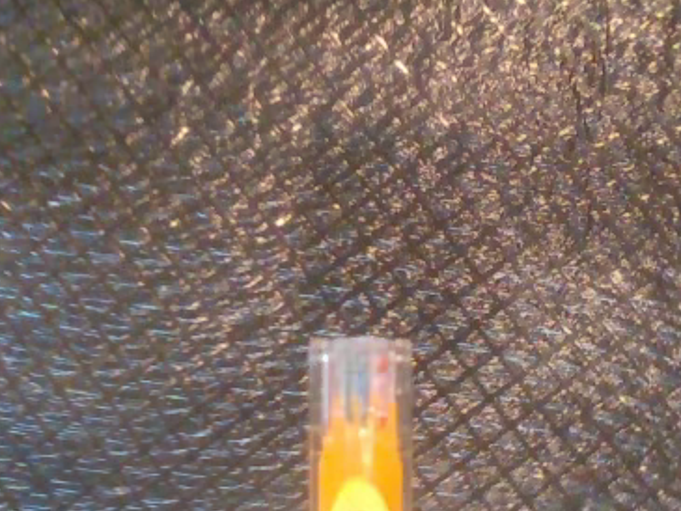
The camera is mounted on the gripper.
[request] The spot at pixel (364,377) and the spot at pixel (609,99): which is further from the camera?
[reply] the spot at pixel (609,99)
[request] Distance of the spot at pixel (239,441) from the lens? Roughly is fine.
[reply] ~30 centimetres
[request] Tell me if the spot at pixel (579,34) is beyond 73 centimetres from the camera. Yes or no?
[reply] no
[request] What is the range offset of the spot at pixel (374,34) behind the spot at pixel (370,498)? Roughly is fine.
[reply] ~19 centimetres
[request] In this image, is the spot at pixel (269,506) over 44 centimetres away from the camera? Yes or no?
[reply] no
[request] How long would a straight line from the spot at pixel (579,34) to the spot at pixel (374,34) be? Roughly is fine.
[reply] ~5 centimetres
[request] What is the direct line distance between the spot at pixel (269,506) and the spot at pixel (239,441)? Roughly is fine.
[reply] ~2 centimetres
